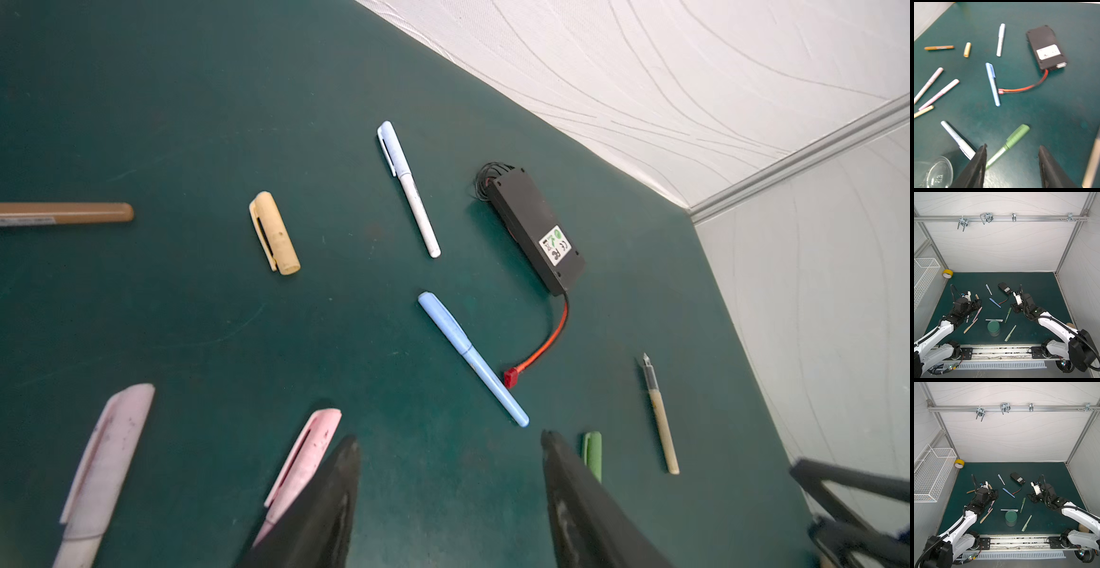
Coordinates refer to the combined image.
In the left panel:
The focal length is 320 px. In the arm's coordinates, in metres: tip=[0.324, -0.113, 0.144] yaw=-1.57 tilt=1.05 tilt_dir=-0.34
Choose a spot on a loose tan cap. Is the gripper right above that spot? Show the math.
Loose tan cap: at (276, 231)
Spot straight below the gripper: (332, 457)
Error right in the picture ≈ -0.063 m
Error up in the picture ≈ 0.129 m
Picture right, in the arm's axes = (cos(yaw), sin(yaw)) = (cos(-1.57), sin(-1.57)) = (0.001, -1.000)
Picture up, in the arm's axes = (-sin(yaw), cos(yaw)) = (1.000, 0.001)
Move = error right × picture right + error up × picture up = -0.063 × (0.001, -1.000) + 0.129 × (1.000, 0.001) = (0.129, 0.063) m
Target = tip + move = (0.324, -0.113) + (0.129, 0.063) = (0.453, -0.050) m
Distance to move = √(0.129² + 0.063²) = 0.144 m
Lined up (within 0.02 m)? 0.144 ≥ 0.02, so no
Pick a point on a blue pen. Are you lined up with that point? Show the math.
Blue pen: at (473, 359)
Spot straight below the gripper: (332, 457)
Error right in the picture ≈ 0.101 m
Error up in the picture ≈ 0.067 m
Picture right, in the arm's axes = (cos(yaw), sin(yaw)) = (cos(-1.57), sin(-1.57)) = (0.001, -1.000)
Picture up, in the arm's axes = (-sin(yaw), cos(yaw)) = (1.000, 0.001)
Move = error right × picture right + error up × picture up = 0.101 × (0.001, -1.000) + 0.067 × (1.000, 0.001) = (0.067, -0.101) m
Target = tip + move = (0.324, -0.113) + (0.067, -0.101) = (0.391, -0.214) m
Distance to move = √(0.067² + (-0.101)²) = 0.121 m
Lined up (within 0.02 m)? 0.121 ≥ 0.02, so no
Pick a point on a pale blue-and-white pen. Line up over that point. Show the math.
Pale blue-and-white pen: at (407, 188)
Spot straight below the gripper: (332, 457)
Error right in the picture ≈ 0.032 m
Error up in the picture ≈ 0.210 m
Picture right, in the arm's axes = (cos(yaw), sin(yaw)) = (cos(-1.57), sin(-1.57)) = (0.001, -1.000)
Picture up, in the arm's axes = (-sin(yaw), cos(yaw)) = (1.000, 0.001)
Move = error right × picture right + error up × picture up = 0.032 × (0.001, -1.000) + 0.210 × (1.000, 0.001) = (0.210, -0.032) m
Target = tip + move = (0.324, -0.113) + (0.210, -0.032) = (0.534, -0.145) m
Distance to move = √(0.210² + (-0.032)²) = 0.212 m
Lined up before the move (within 0.02 m)? 0.212 ≥ 0.02, so no
